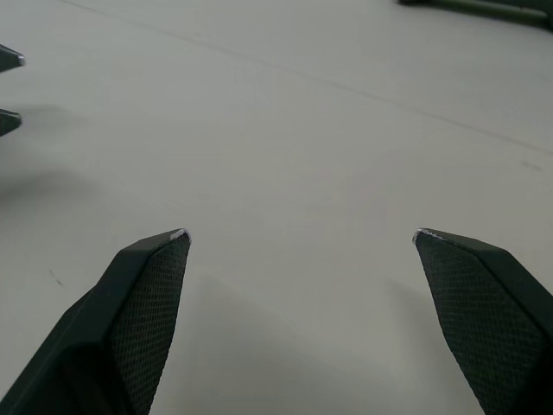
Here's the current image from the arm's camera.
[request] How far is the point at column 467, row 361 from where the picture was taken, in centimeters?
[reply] 7.5 centimeters
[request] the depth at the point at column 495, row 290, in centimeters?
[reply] 6.6 centimeters
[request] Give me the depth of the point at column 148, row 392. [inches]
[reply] 2.7 inches
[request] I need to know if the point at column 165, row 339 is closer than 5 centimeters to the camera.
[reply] no
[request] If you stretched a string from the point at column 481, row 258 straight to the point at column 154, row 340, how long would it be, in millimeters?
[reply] 73 millimeters
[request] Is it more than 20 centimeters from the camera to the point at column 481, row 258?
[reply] no
